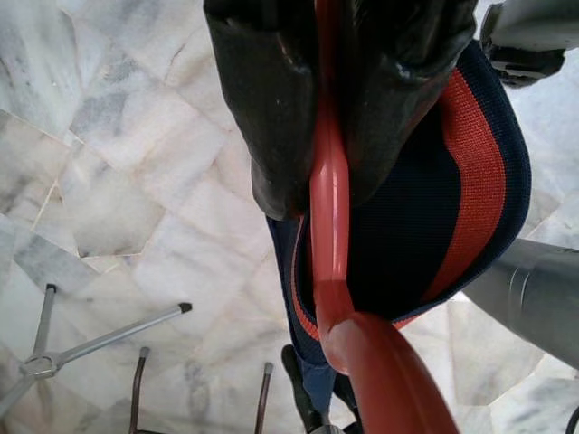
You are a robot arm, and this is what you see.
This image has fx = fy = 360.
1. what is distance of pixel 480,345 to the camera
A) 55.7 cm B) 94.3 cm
B
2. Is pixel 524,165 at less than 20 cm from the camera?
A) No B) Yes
B
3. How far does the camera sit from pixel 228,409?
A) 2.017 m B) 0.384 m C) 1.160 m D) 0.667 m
C
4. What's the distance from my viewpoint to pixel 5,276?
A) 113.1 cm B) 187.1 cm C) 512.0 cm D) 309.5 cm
A
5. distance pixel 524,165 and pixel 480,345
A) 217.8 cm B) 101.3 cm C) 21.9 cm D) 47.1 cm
B
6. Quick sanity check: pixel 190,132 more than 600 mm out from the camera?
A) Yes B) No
A
